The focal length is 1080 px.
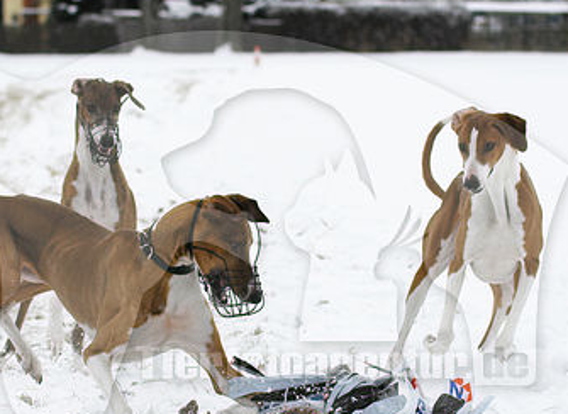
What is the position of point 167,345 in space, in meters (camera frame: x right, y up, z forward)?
(-0.57, -0.67, 5.17)

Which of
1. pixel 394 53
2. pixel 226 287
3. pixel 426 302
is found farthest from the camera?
pixel 394 53

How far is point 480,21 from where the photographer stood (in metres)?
36.0

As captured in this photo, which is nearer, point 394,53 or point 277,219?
point 277,219

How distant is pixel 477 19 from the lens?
39.9m

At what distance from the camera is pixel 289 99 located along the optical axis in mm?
5271

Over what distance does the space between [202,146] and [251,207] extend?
2.45 feet

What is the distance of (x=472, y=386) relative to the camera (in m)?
6.05

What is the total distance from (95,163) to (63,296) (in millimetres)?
836

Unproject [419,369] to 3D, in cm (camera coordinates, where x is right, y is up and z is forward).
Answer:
(77, -92, 613)

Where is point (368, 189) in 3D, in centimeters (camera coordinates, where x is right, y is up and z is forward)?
(42, 9, 542)

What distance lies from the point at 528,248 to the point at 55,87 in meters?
2.68

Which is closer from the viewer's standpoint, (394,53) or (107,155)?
(107,155)

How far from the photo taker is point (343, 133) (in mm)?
5225

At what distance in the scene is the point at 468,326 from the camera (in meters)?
6.47

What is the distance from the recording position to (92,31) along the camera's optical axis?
35.4m

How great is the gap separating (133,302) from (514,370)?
233 cm

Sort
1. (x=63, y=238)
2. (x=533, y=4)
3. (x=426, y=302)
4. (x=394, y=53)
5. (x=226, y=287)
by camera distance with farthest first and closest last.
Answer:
(x=533, y=4) → (x=394, y=53) → (x=426, y=302) → (x=63, y=238) → (x=226, y=287)

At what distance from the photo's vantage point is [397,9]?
3310cm

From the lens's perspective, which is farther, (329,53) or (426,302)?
(426,302)

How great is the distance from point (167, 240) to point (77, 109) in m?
1.13

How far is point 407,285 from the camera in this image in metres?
6.17

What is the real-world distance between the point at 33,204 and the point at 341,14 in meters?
28.7
